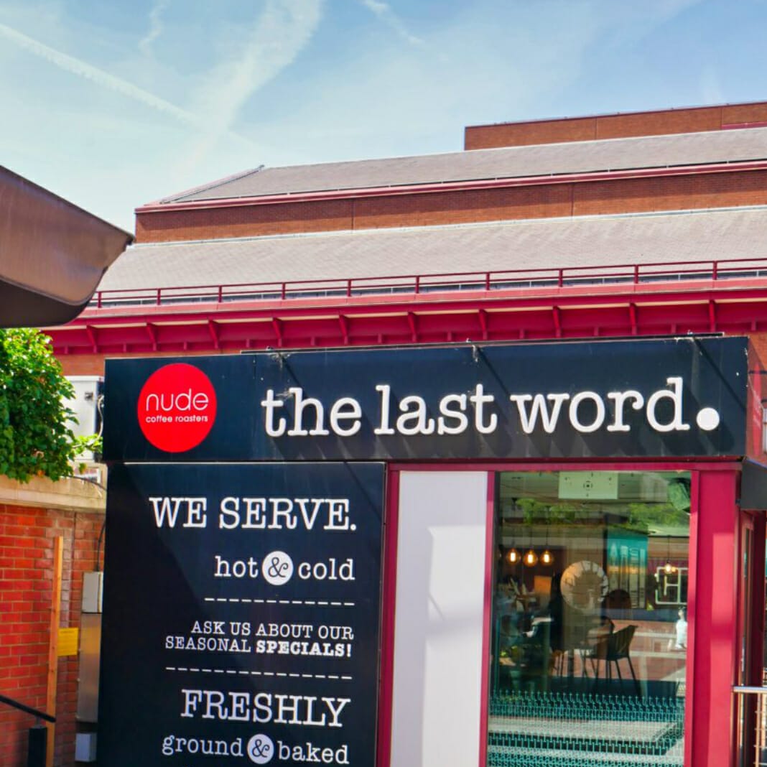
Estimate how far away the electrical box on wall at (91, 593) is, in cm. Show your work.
Edges: (93, 571), (91, 614)
Actual size ≈ 31.8 cm
Apparent size = √((93 − 91)² + (614 − 571)²) = 43 px
Focal length ≈ 1230 px
Depth = focal length × actual size / apparent size = 1230 × 31.8 / 43 = 909.6 cm
